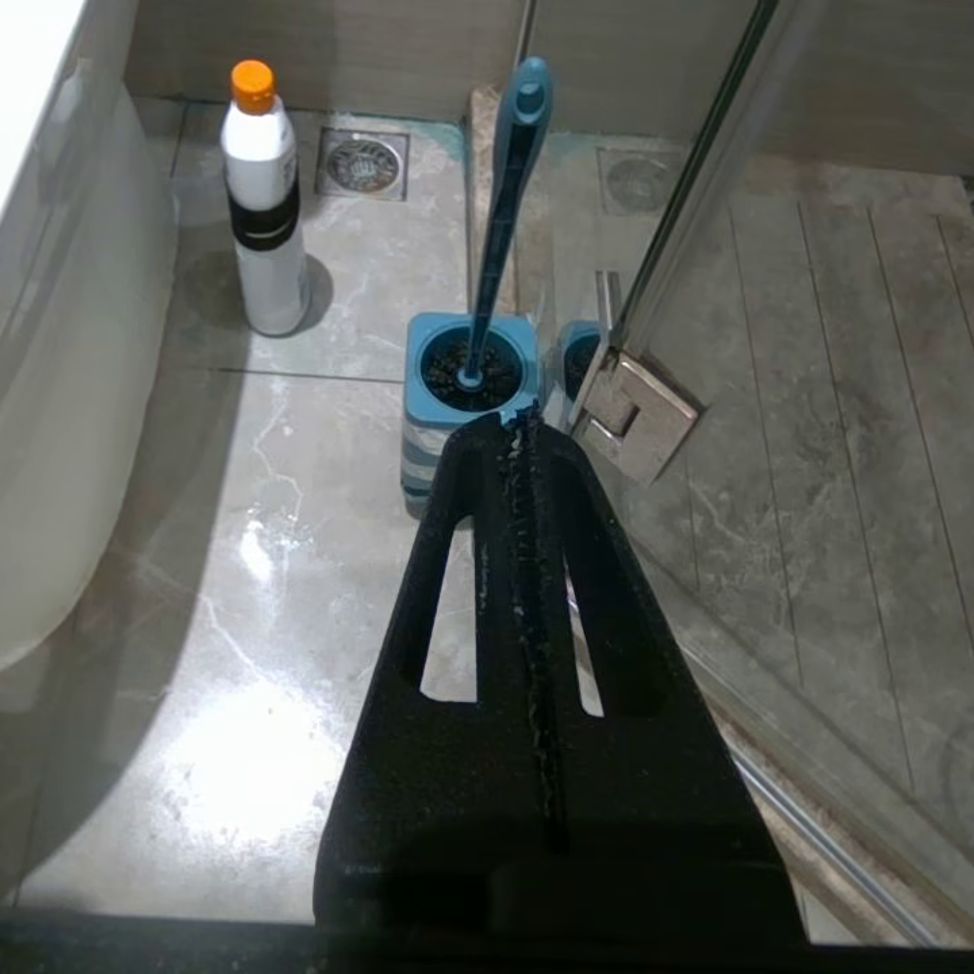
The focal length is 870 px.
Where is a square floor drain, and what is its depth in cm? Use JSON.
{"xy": [363, 157], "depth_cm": 94.4}
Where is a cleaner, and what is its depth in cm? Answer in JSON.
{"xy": [261, 160], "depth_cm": 65.5}
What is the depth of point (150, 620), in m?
0.715
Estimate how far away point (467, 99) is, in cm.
95.1
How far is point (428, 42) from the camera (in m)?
0.893
